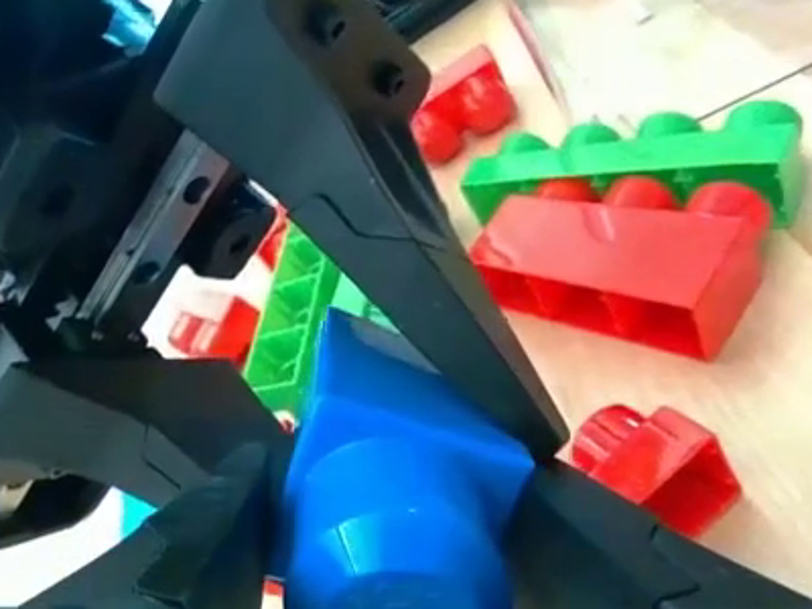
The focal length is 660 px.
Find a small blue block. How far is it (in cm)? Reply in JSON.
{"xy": [407, 471], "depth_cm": 8.0}
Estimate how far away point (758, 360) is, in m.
0.214
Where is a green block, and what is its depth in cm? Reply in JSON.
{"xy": [683, 155], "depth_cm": 24.0}
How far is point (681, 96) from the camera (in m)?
0.302
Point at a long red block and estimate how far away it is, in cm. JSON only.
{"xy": [632, 268], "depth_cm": 22.4}
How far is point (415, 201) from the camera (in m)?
0.107
